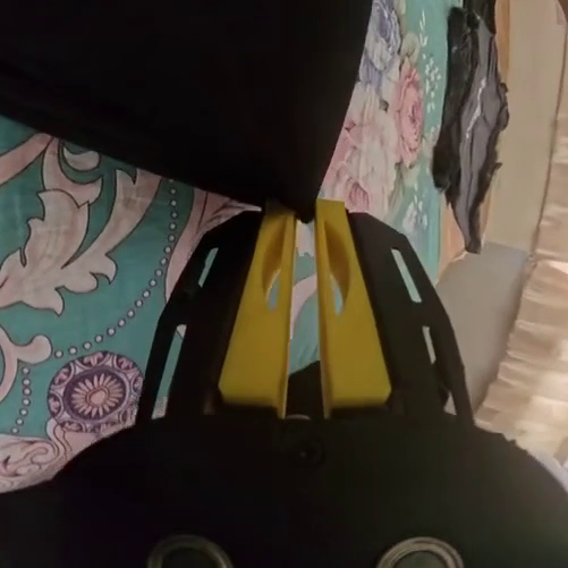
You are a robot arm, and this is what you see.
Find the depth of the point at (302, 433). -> 0.058 m.
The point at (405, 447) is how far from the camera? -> 0.054 m.
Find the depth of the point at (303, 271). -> 0.278 m.
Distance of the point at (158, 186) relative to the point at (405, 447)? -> 0.164 m.
